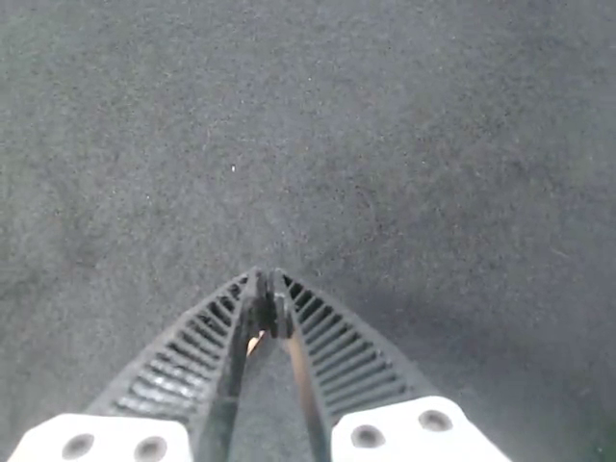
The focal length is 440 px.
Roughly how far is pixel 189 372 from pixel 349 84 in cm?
11.5

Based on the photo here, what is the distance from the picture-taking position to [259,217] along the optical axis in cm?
15.7

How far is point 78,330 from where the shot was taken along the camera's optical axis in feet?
0.53

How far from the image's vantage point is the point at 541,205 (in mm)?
141

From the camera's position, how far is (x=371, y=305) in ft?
0.48

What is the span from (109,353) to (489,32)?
17.6 cm

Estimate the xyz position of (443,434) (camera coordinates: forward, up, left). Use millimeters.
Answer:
(74, -35, -24)

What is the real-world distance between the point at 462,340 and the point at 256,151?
95 millimetres

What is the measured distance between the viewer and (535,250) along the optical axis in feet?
0.46

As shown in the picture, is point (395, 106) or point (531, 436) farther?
point (395, 106)

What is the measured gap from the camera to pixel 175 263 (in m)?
0.16

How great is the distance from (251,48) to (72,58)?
77 mm

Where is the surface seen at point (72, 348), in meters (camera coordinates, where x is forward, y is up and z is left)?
(0.161, -0.046, 0.084)

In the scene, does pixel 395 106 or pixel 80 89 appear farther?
pixel 80 89

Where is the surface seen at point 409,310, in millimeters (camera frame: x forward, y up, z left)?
(143, -28, -35)

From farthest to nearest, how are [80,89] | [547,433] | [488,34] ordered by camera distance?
1. [80,89]
2. [488,34]
3. [547,433]

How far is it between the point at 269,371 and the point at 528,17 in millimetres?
151

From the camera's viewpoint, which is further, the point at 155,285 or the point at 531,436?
the point at 155,285

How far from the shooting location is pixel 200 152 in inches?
6.50

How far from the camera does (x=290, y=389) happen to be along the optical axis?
145mm

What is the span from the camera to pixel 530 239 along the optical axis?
140 millimetres

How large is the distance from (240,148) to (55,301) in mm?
90

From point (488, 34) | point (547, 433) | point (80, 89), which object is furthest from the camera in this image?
point (80, 89)
